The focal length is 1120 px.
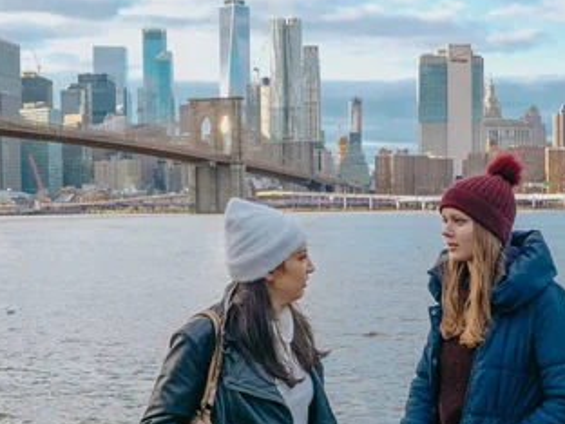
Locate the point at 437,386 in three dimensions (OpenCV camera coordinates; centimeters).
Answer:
(40, 45, 285)

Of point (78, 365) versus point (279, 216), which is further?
point (78, 365)

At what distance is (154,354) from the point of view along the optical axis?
15.6 m

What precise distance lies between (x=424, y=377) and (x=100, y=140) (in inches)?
2036

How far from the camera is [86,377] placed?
13375mm

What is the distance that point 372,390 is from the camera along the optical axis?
39.8 ft

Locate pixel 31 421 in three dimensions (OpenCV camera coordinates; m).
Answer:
(-2.31, 1.93, 10.33)

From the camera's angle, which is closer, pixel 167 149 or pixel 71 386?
pixel 71 386

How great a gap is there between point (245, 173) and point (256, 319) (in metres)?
71.2

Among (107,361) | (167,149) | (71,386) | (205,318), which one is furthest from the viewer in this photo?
(167,149)

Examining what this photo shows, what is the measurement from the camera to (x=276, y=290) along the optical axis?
2647 mm

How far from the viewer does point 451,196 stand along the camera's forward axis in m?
2.77

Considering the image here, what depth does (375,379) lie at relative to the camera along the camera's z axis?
13.0 meters

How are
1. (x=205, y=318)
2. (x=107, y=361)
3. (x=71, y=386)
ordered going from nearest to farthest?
(x=205, y=318)
(x=71, y=386)
(x=107, y=361)

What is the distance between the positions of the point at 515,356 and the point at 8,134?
49.0m

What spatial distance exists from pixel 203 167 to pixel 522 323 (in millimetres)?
71766

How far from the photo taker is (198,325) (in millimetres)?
2513

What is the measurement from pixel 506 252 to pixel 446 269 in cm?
19

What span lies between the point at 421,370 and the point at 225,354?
0.65 meters

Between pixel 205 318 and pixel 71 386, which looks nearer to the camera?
pixel 205 318

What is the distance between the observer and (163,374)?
2517 mm

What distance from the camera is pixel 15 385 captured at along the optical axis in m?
12.9

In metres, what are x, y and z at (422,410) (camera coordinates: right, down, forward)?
(0.36, 0.51, 2.85)
